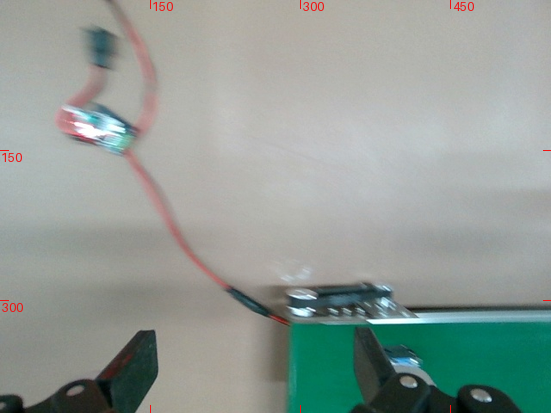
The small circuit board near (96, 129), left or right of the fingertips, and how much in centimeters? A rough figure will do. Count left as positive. 18
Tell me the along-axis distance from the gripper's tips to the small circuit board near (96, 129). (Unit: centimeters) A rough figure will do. 20
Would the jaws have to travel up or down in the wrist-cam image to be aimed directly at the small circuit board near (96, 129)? up
